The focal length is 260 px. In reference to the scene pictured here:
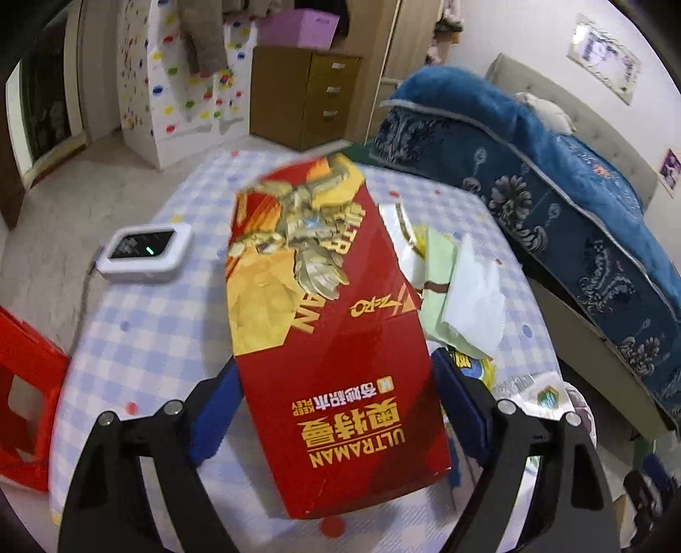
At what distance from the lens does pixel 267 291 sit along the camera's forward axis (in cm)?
11.8

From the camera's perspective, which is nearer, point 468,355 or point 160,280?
point 468,355

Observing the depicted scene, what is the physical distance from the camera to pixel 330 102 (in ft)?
3.801

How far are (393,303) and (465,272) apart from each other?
0.256 feet

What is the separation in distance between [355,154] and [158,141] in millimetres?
1074

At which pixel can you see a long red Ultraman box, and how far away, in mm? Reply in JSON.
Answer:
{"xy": [336, 340], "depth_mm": 108}

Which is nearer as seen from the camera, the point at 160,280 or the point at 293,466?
the point at 293,466

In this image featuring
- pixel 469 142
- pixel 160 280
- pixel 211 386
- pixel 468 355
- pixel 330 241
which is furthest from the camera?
pixel 469 142

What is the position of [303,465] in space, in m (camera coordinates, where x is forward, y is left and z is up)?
(0.090, 0.015, -0.074)

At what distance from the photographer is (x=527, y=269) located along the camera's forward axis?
0.501 m

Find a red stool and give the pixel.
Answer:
(25, 383)

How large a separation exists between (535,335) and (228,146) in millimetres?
1585

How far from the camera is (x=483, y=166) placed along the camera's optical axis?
1.386 feet

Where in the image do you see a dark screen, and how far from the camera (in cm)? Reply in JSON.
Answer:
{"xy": [144, 251], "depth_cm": 17.6}

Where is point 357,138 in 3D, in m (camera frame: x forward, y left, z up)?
(1.431, -0.108, 0.923)

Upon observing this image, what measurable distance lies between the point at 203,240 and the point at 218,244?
18 millimetres

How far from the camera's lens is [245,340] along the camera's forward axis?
108mm

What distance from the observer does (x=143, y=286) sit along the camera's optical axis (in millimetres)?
174

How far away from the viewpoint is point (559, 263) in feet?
1.371

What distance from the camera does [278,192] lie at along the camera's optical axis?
0.150 m
